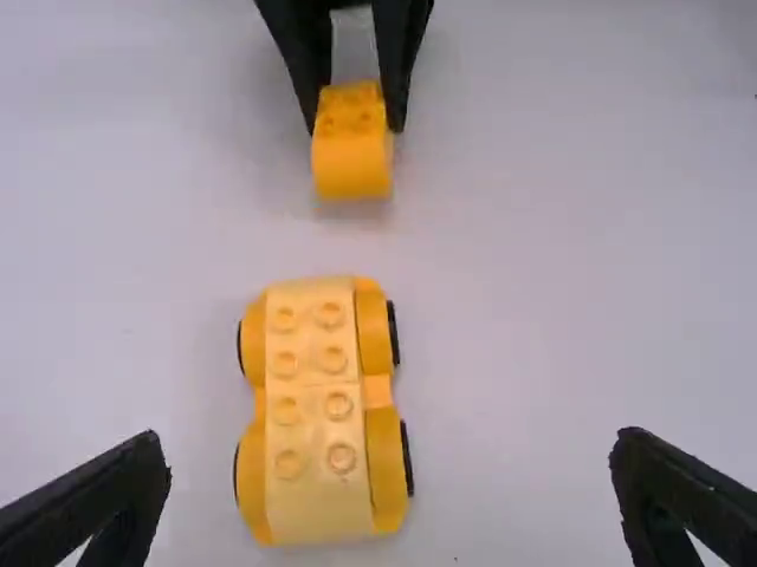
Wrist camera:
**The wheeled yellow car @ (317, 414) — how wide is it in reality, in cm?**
4.9 cm

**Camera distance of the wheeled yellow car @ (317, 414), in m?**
0.150 m

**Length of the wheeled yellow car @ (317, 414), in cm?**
9.0 cm

